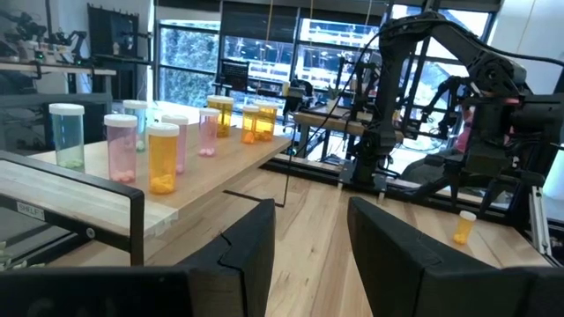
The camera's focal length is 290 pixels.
Prompt: How far in the gripper's pointing direction does the white cap at <63, 109> lie beyond the fingertips?
(A) 0.10 m
(B) 0.17 m
Response: B

Prompt: What's the left-right and up-down distance between where the gripper is pointing and the white cap at <63, 109>?
(A) 0.22 m to the right; 0.01 m up
(B) 0.22 m to the left; 0.01 m up
Response: B

Prompt: In the direction the gripper is pointing, how far off is the pink bottle at <120, 123>?
(A) 0.15 m
(B) 0.10 m
Response: A

Prompt: In the end effector's frame, what is the left/right and up/down move toward the pink bottle at <120, 123>?
(A) 0.16 m to the right; 0.00 m up
(B) 0.16 m to the left; 0.00 m up
Response: B

